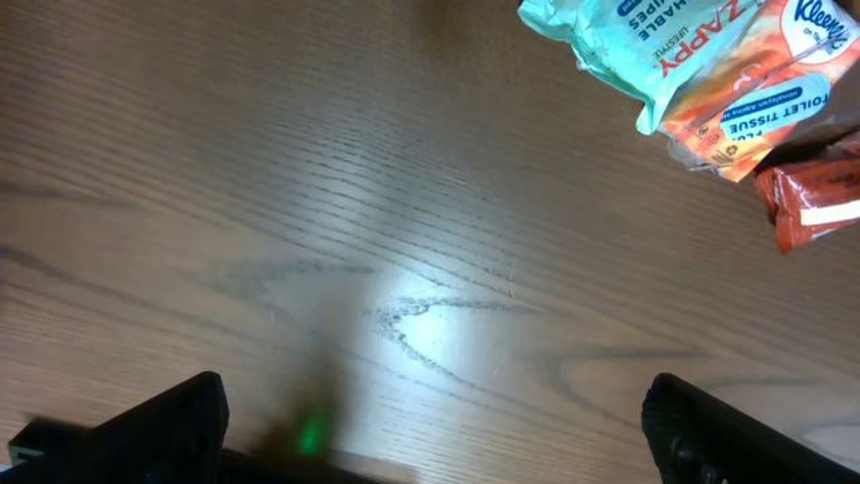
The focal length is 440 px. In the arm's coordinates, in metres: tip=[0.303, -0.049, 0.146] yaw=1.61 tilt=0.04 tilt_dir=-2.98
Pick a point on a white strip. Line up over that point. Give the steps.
White strip: pixel (810, 214)
Spot straight below the gripper: (435, 186)
Offset right in the picture ≈ 0.184 m
Offset up in the picture ≈ -0.001 m
Picture right, in the arm's axes = (cos(yaw), sin(yaw)) = (cos(1.61), sin(1.61)) = (-0.039, 0.999)
Picture up, in the arm's axes = (-sin(yaw), cos(yaw)) = (-0.999, -0.039)
Move = offset right * picture right + offset up * picture up = 0.184 * (-0.039, 0.999) + (-0.001) * (-0.999, -0.039) = (-0.006, 0.184) m
New position = tip + move = (0.303, -0.049) + (-0.006, 0.184) = (0.297, 0.135) m
Distance to move = sqrt((-0.006)^2 + 0.184^2) = 0.184 m
Lined up already (within 0.02 m)? 0.184 >= 0.02, so no
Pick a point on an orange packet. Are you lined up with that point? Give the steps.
Orange packet: pixel (762, 92)
Spot straight below the gripper: (435, 186)
Offset right in the picture ≈ 0.140 m
Offset up in the picture ≈ 0.055 m
Picture right, in the arm's axes = (cos(yaw), sin(yaw)) = (cos(1.61), sin(1.61)) = (-0.039, 0.999)
Picture up, in the arm's axes = (-sin(yaw), cos(yaw)) = (-0.999, -0.039)
Move = offset right * picture right + offset up * picture up = 0.140 * (-0.039, 0.999) + 0.055 * (-0.999, -0.039) = (-0.060, 0.138) m
New position = tip + move = (0.303, -0.049) + (-0.060, 0.138) = (0.243, 0.089) m
Distance to move = sqrt((-0.060)^2 + 0.138^2) = 0.150 m
Lined up (within 0.02 m)? 0.150 >= 0.02, so no
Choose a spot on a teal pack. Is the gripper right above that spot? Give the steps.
Teal pack: pixel (647, 42)
Spot straight below the gripper: (435, 186)
Offset right in the picture ≈ 0.084 m
Offset up in the picture ≈ 0.074 m
Picture right, in the arm's axes = (cos(yaw), sin(yaw)) = (cos(1.61), sin(1.61)) = (-0.039, 0.999)
Picture up, in the arm's axes = (-sin(yaw), cos(yaw)) = (-0.999, -0.039)
Move = offset right * picture right + offset up * picture up = 0.084 * (-0.039, 0.999) + 0.074 * (-0.999, -0.039) = (-0.077, 0.081) m
New position = tip + move = (0.303, -0.049) + (-0.077, 0.081) = (0.226, 0.032) m
Distance to move = sqrt((-0.077)^2 + 0.081^2) = 0.112 m
Lined up (within 0.02 m)? 0.112 >= 0.02, so no
